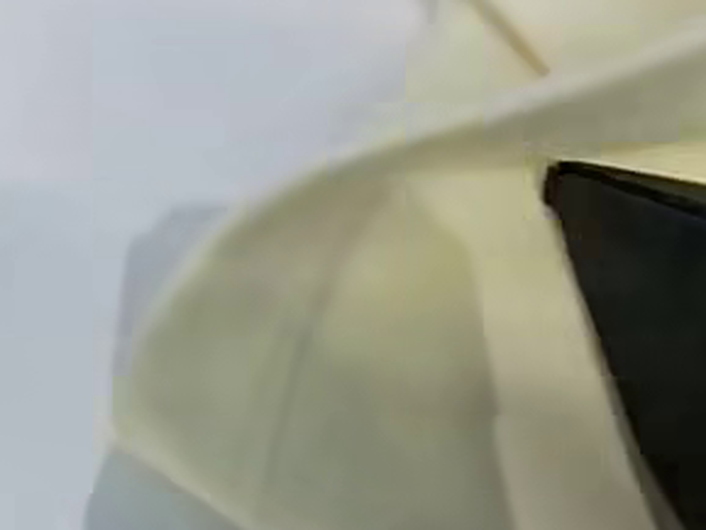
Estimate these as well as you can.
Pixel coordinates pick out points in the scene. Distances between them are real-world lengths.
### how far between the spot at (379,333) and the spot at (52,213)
5.3 centimeters

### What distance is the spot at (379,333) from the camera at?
9.7 centimeters

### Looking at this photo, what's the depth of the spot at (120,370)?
10.0 centimeters

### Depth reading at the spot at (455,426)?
9.6 centimeters

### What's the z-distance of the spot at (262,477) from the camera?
9.2 centimeters

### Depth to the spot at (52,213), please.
10.7 centimeters

